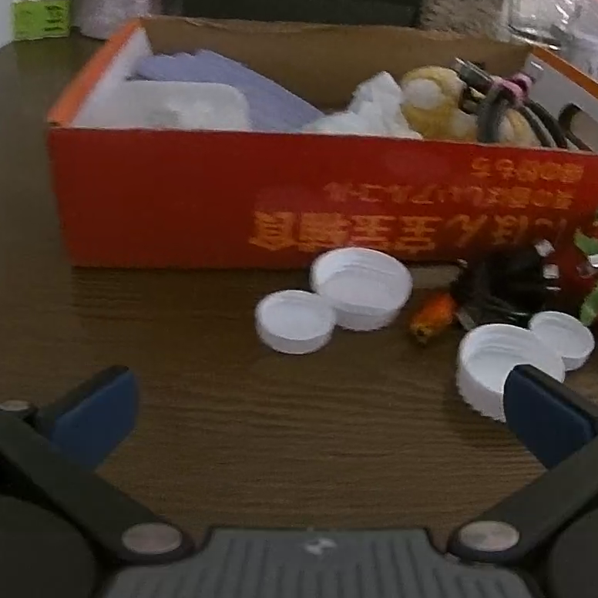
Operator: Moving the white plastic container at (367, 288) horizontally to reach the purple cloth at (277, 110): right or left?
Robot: left
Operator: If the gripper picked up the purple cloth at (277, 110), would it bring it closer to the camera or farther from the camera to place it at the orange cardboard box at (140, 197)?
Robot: closer
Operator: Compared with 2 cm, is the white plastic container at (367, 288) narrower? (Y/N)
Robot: N
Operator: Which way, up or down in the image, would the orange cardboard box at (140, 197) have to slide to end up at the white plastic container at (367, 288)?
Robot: down
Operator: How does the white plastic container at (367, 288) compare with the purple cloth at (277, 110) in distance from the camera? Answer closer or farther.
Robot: closer
